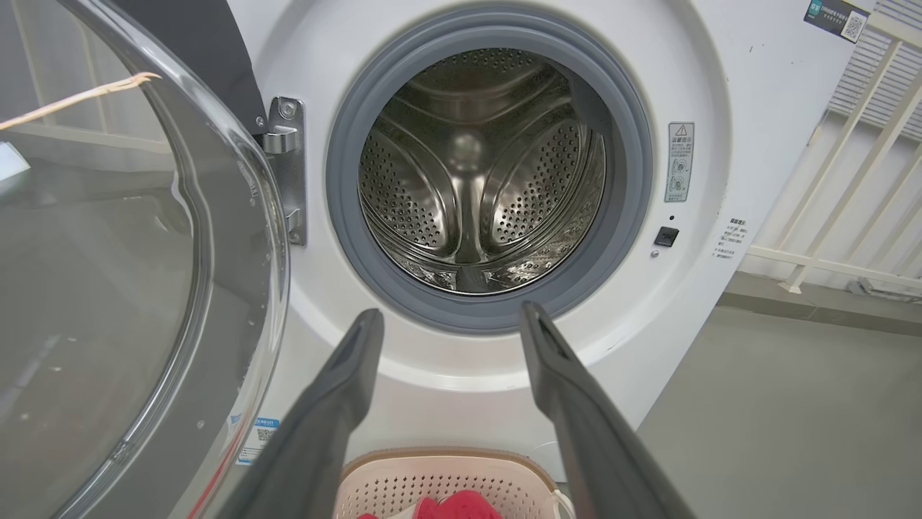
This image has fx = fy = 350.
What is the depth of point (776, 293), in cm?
117.9
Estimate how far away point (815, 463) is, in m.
0.688
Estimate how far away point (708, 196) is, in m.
0.353
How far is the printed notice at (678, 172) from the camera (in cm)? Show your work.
Physical size ≈ 7.7 cm
Endpoints: (677, 201), (682, 122)
Size in the image = √((682 − 677)² + (201 − 122)²) = 79 px
Distance = focal length × physical size / size in the image = 350 × 7.7 / 79 = 34.1 cm
